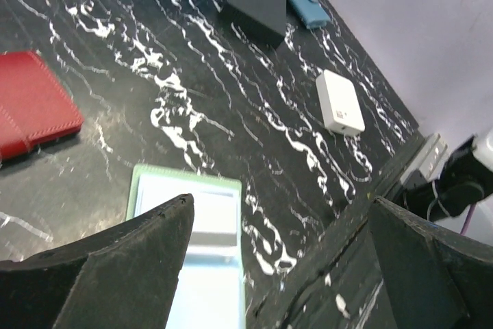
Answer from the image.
Q: how far are the fingertips from the red wallet at pixel (41, 116)? Use cm. Round it. Number only.
Answer: 20
